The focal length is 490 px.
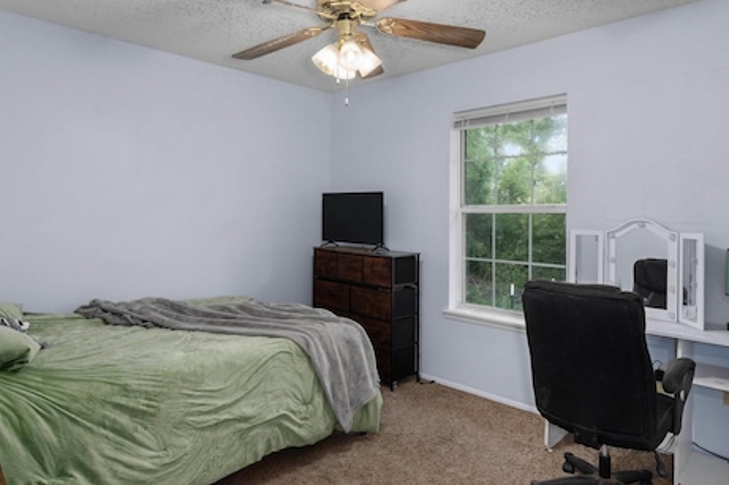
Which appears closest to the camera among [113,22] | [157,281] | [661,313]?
[661,313]

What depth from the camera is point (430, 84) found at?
12.9ft

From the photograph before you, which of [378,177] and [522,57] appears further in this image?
[378,177]

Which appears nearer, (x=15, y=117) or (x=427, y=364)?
(x=15, y=117)

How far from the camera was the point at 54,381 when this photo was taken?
6.71 ft

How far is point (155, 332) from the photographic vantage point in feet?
9.30

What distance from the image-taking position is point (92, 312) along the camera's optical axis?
10.5 feet

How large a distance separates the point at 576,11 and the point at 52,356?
3.29 m

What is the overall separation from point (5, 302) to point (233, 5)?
85.8 inches

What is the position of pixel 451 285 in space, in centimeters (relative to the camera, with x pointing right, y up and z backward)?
(69, -33, -388)

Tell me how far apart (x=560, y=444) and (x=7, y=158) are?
12.2 feet

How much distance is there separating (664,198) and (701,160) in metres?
0.27

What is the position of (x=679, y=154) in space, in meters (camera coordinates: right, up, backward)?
(1.79, 0.50, -2.69)

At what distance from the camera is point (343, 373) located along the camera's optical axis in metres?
2.85

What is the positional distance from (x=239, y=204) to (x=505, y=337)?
2.39 meters

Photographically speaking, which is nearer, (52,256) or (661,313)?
(661,313)

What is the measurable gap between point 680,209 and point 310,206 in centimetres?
304

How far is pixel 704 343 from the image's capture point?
256cm

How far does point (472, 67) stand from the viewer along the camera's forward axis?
3.65 meters

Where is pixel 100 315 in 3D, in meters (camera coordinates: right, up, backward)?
(-1.63, -0.45, -3.15)

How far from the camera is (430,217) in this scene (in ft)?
13.0

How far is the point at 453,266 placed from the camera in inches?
153

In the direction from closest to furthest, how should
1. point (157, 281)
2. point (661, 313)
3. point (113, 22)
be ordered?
point (661, 313) < point (113, 22) < point (157, 281)
